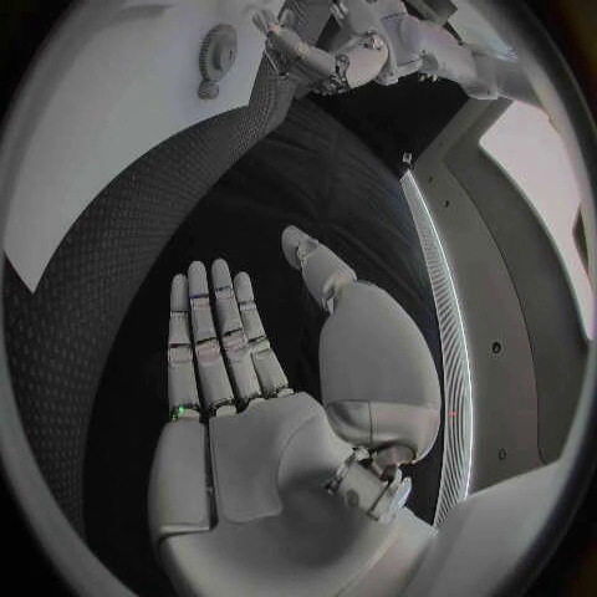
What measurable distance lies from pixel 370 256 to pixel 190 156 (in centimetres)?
87.6

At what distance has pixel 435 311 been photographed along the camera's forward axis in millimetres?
1228

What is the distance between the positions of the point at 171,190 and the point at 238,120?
0.185 m

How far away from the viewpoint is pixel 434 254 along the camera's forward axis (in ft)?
4.730

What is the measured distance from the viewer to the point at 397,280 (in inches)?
37.01

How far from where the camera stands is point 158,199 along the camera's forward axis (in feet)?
0.499

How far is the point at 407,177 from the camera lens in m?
2.006

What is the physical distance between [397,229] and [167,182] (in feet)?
5.213

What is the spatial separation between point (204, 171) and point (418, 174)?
283.0 cm

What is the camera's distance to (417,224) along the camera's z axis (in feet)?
5.695

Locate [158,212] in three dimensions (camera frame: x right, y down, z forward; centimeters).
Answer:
(-17.5, -8.9, 16.3)

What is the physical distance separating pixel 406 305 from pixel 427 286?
2.187 feet

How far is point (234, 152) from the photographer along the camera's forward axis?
311 mm

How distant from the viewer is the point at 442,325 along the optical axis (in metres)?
1.154

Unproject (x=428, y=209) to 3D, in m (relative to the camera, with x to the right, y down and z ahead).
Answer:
(1.701, -0.894, 1.597)

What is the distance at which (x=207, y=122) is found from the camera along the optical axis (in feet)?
0.536

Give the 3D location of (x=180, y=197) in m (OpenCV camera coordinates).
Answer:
(-0.172, -0.123, 0.203)
